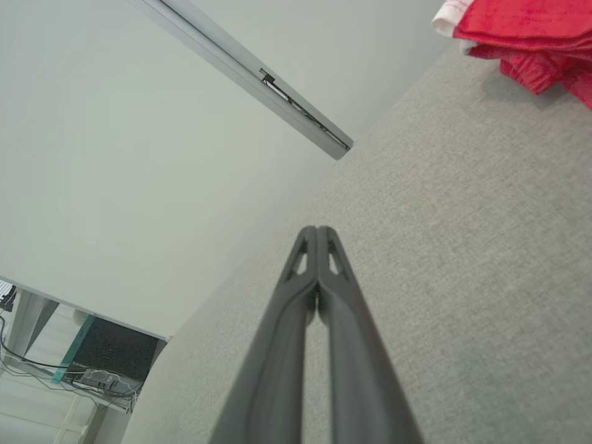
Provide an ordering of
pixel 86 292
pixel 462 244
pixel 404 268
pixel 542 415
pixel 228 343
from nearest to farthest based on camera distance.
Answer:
pixel 542 415 < pixel 462 244 < pixel 404 268 < pixel 228 343 < pixel 86 292

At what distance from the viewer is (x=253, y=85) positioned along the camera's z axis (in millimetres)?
640

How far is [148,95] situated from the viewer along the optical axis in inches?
26.30

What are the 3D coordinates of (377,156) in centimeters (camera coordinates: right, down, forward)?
(9.0, -7.3, 32.6)

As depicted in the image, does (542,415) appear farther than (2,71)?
No

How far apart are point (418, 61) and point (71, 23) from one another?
0.683 meters

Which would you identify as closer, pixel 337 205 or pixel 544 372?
pixel 544 372

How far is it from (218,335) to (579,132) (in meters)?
0.467

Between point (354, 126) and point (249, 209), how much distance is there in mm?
354

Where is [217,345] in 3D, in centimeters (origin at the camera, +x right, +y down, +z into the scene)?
(-11.0, 17.6, 43.9)

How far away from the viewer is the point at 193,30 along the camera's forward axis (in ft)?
1.925

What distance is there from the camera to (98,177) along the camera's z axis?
0.798 metres

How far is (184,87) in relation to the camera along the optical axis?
65.1 cm

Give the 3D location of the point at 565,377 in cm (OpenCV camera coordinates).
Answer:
(11.0, 6.4, 11.1)

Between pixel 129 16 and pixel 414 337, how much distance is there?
0.724 m

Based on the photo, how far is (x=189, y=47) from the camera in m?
0.604

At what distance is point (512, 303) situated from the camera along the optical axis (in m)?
0.139

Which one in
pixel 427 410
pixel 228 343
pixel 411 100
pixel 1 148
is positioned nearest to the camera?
pixel 427 410

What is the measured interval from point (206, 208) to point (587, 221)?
0.809 metres

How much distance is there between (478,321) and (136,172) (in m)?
0.824

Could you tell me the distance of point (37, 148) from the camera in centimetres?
75.6

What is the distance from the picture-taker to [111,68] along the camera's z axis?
0.638 m

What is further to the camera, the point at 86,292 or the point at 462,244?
the point at 86,292
